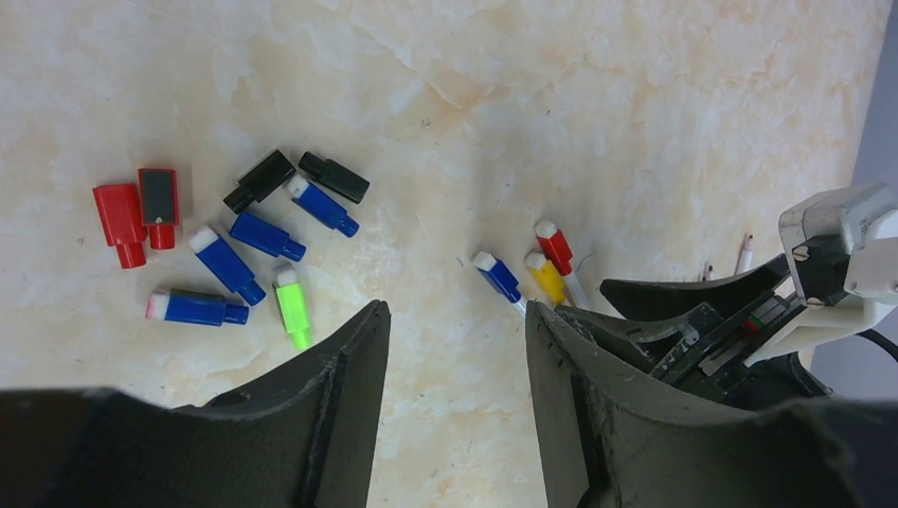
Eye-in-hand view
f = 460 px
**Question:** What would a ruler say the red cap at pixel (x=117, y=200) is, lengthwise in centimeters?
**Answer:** roughly 3.4 cm

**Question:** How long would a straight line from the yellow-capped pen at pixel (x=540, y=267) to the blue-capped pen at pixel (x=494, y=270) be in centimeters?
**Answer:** roughly 3.8 cm

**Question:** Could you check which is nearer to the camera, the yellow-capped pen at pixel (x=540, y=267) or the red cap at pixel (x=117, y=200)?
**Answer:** the red cap

